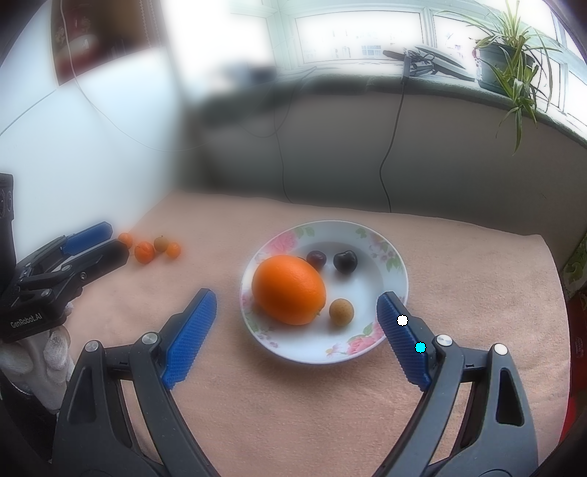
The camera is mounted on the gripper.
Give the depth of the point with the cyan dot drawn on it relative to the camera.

0.065 m

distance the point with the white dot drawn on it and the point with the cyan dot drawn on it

0.018 m

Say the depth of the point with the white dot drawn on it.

0.082 m

